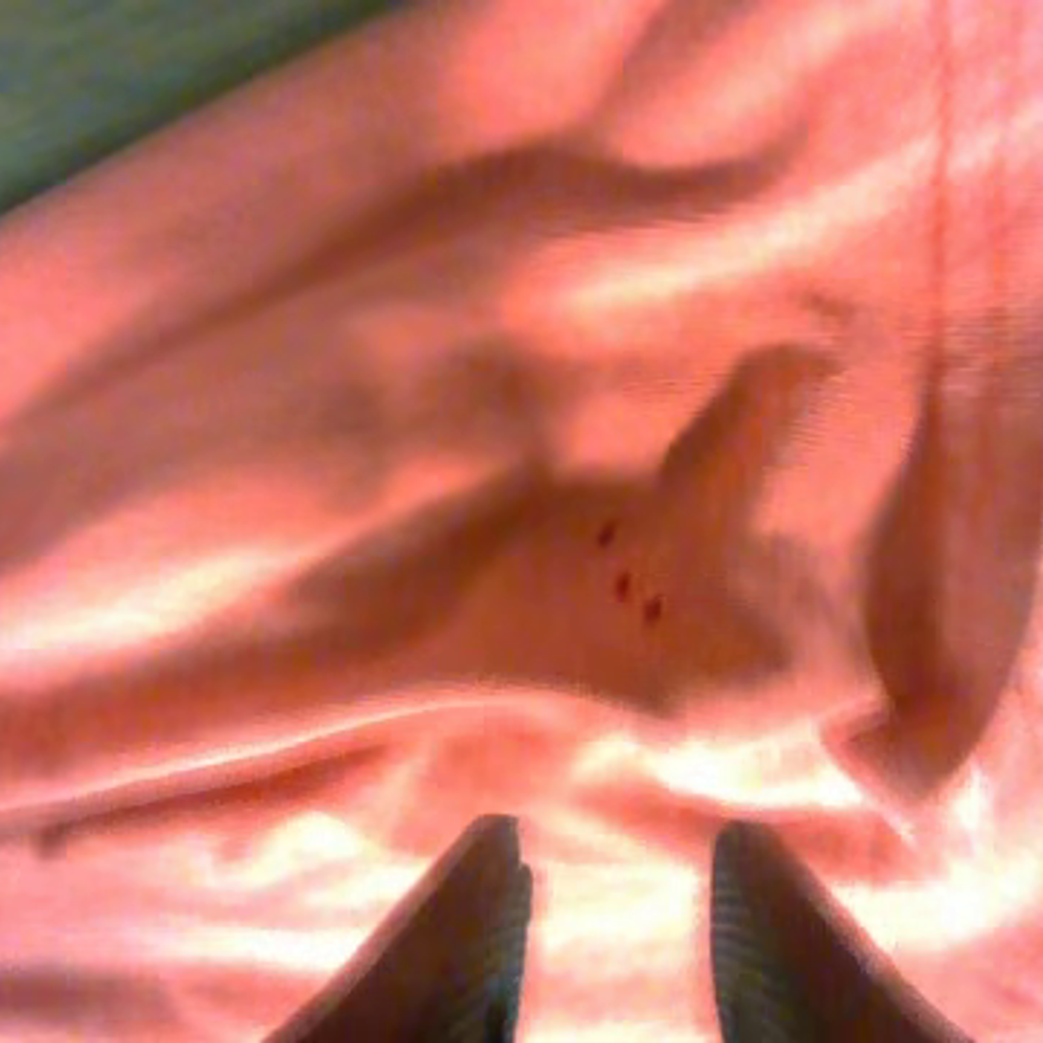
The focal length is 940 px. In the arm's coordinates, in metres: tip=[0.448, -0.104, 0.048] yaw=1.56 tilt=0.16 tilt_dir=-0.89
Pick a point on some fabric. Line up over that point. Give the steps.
Fabric: at (537, 444)
Spot straight below the gripper: (649, 640)
Gap right in the image ≈ -0.016 m
Gap up in the image ≈ 0.024 m
Image right, in the arm's axes = (cos(yaw), sin(yaw)) = (cos(1.56), sin(1.56)) = (0.011, 1.000)
Image up, in the arm's axes = (-sin(yaw), cos(yaw)) = (-1.000, 0.011)
Move = gap right × image right + gap up × image up = -0.016 × (0.011, 1.000) + 0.024 × (-1.000, 0.011) = (-0.024, -0.016) m
Goal = tip + move = (0.448, -0.104) + (-0.024, -0.016) = (0.424, -0.120) m
Length of the move = √((-0.024)² + (-0.016)²) = 0.029 m
Lined up already (within 0.02 m)? 0.029 ≥ 0.02, so no
